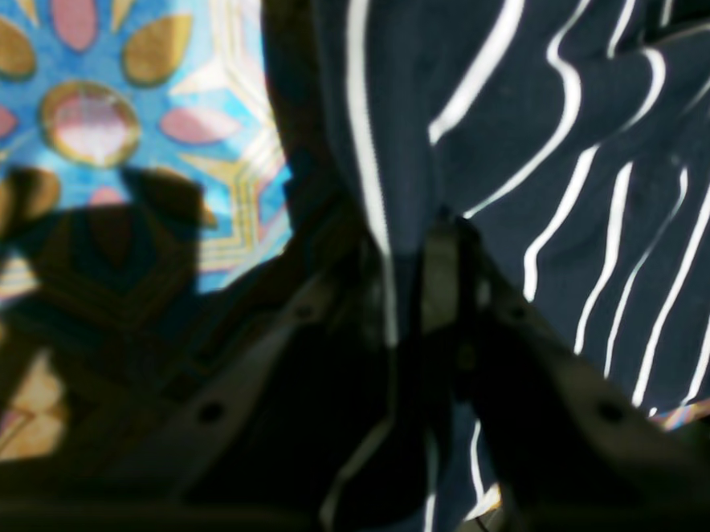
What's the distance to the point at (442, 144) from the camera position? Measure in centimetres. ~12.0 cm
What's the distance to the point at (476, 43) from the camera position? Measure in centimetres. ~11.6 cm
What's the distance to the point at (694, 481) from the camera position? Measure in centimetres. ~4.8 cm
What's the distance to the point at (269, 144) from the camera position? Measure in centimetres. ~11.7 cm
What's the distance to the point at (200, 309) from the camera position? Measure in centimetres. ~12.0 cm
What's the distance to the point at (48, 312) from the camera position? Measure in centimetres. ~11.1 cm
